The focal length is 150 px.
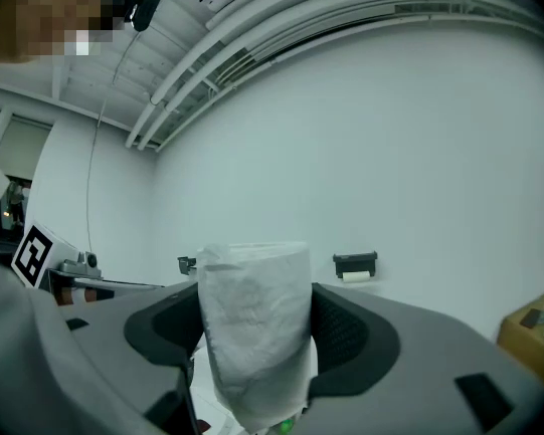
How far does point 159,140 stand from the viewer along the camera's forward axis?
6.050 feet

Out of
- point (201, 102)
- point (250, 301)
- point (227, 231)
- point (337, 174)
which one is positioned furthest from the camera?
point (201, 102)

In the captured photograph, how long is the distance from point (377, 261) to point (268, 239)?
0.555 meters

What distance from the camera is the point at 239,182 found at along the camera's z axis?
3.315ft

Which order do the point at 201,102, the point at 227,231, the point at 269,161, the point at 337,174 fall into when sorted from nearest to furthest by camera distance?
1. the point at 337,174
2. the point at 269,161
3. the point at 227,231
4. the point at 201,102

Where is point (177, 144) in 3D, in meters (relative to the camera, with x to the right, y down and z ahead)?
(-1.218, -0.943, 1.620)

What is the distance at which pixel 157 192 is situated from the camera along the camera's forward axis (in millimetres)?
1736

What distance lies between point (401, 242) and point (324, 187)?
1.446 ft

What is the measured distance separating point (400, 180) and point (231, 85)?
58.67 inches

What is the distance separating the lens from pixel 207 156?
123.6 cm

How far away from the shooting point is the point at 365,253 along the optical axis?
1.872 feet

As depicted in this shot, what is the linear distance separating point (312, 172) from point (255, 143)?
47.6 cm

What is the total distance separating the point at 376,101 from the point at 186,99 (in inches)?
85.01

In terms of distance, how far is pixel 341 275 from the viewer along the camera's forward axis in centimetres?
58.4

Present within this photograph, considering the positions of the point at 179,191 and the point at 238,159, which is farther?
the point at 179,191

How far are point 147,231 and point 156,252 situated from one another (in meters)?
0.395

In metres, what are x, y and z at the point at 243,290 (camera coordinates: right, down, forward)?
(-0.013, 0.034, 0.066)

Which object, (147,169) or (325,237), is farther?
(147,169)

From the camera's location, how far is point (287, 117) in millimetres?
880

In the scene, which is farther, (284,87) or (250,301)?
(284,87)

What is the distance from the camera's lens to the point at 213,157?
119.2 cm

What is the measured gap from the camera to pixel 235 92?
3.885 ft

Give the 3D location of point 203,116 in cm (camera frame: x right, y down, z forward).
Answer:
(-76.3, -114.5, 140.0)
